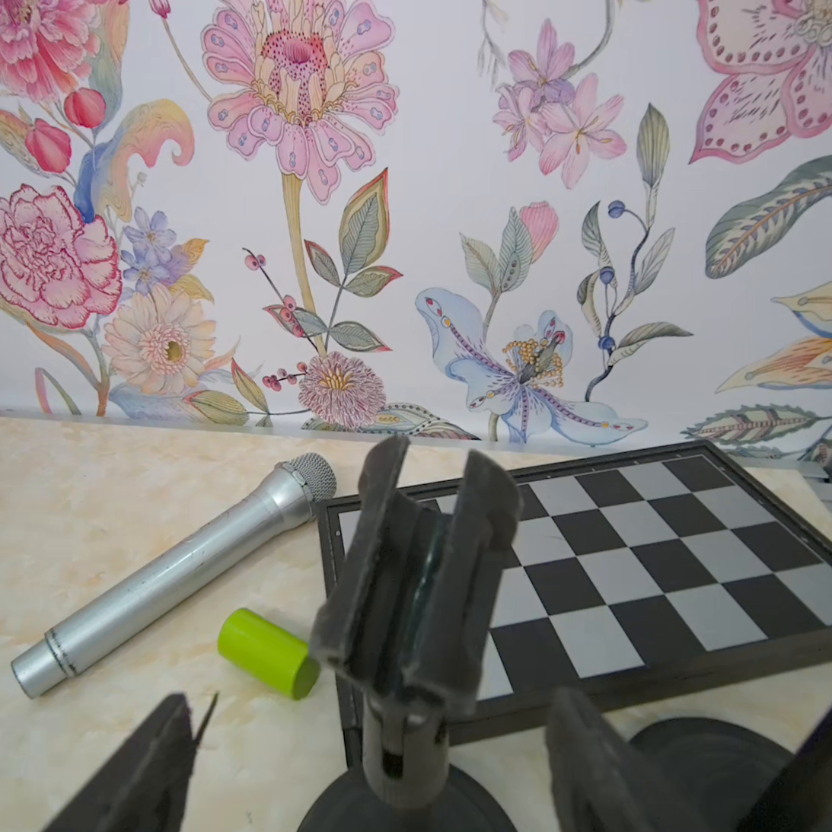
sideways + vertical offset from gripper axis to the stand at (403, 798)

0.3 in to the right, 2.1 in down.

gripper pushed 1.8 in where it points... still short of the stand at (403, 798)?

Nope.

